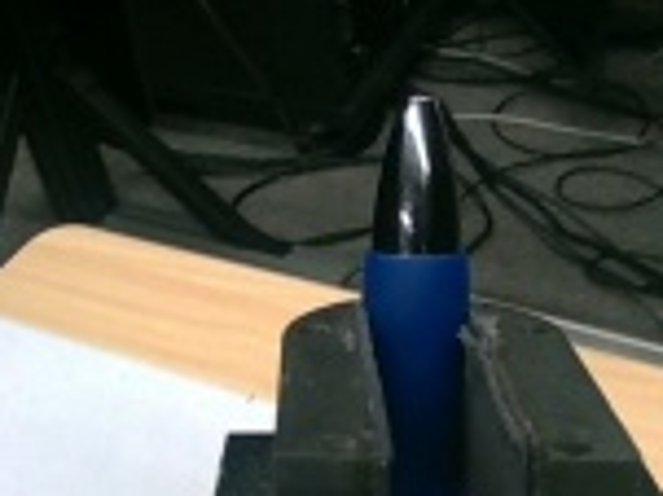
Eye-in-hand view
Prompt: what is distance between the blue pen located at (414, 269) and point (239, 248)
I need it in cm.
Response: About 143 cm.

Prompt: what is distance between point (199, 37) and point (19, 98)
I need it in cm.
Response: About 33 cm.

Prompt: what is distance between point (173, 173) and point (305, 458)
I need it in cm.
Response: About 141 cm.

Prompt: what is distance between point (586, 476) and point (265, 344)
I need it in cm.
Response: About 41 cm.

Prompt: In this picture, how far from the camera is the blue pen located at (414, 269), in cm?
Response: Around 10 cm.

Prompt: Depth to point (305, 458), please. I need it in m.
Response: Roughly 0.07 m from the viewpoint.

